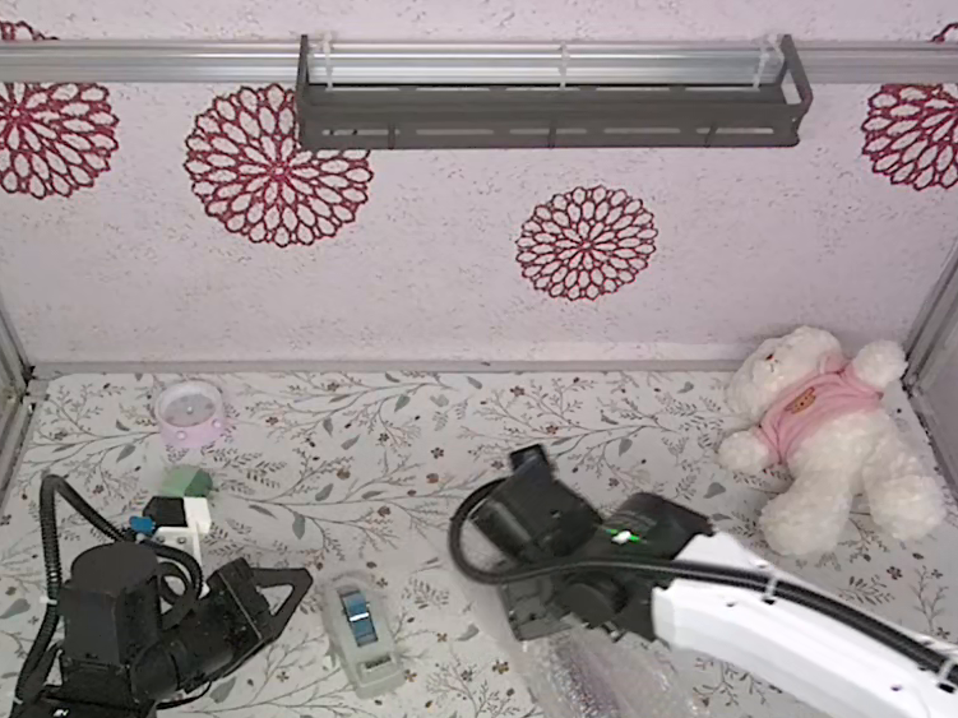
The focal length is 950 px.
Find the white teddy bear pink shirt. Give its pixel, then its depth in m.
(815, 416), 1.070 m
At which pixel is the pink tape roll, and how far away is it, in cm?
(195, 421), 115.1 cm
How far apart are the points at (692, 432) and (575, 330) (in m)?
0.203
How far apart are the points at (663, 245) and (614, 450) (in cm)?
25.6
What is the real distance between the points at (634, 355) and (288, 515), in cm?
51.7
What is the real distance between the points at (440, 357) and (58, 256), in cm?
49.2
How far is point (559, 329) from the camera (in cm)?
125.0
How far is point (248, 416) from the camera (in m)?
1.189
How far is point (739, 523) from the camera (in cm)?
108.6
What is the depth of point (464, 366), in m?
1.267
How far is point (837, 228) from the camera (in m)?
1.126
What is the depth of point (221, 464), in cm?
114.3
